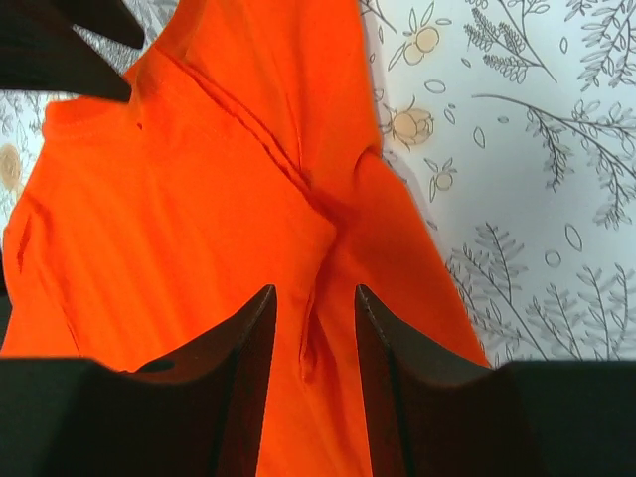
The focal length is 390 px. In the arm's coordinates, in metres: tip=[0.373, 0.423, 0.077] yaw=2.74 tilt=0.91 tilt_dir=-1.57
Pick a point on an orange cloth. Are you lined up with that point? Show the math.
Orange cloth: pixel (239, 178)
Spot straight below the gripper: (357, 277)
Gap right in the picture ≈ -0.068 m
Gap up in the picture ≈ 0.050 m
Picture right, in the arm's axes = (cos(yaw), sin(yaw)) = (cos(2.74), sin(2.74)) = (-0.920, 0.391)
Picture up, in the arm's axes = (-sin(yaw), cos(yaw)) = (-0.391, -0.920)
Move = gap right × picture right + gap up × picture up = -0.068 × (-0.920, 0.391) + 0.050 × (-0.391, -0.920) = (0.043, -0.073) m
Goal = tip + move = (0.373, 0.423) + (0.043, -0.073) = (0.416, 0.350) m
Distance to move = √(0.043² + (-0.073)²) = 0.085 m
Lined up (within 0.02 m)? 0.085 ≥ 0.02, so no
